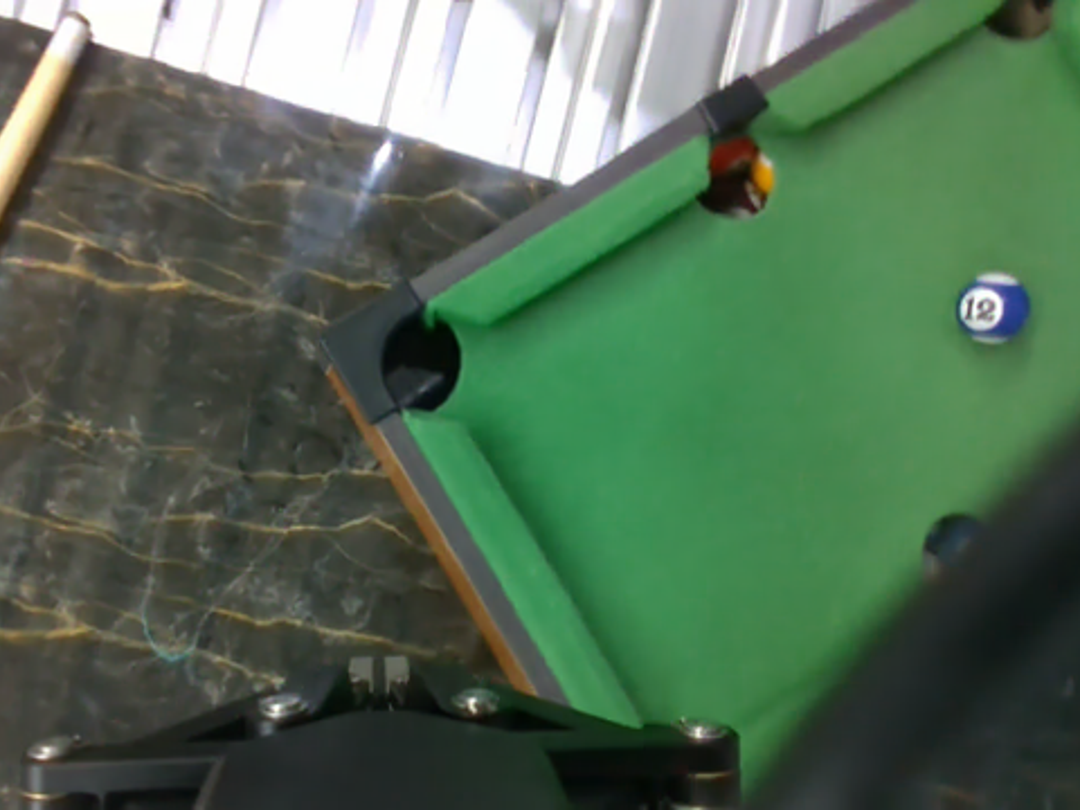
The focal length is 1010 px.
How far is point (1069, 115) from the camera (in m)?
0.416
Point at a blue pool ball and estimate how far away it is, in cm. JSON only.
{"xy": [993, 302], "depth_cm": 38.8}
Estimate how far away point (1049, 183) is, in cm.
41.3
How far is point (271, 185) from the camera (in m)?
0.433
